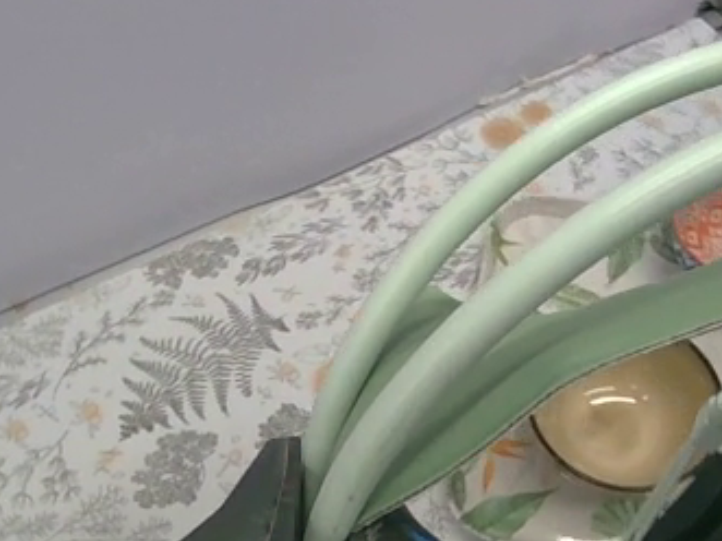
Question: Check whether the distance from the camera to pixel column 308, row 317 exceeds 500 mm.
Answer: Yes.

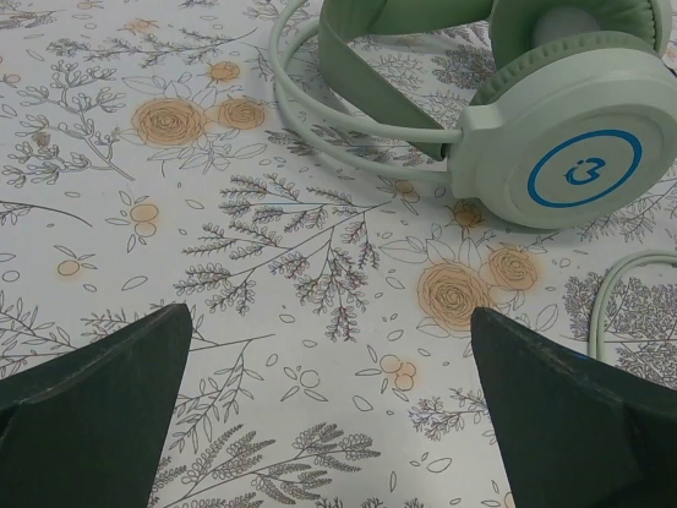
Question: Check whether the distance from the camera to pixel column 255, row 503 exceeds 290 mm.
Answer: No.

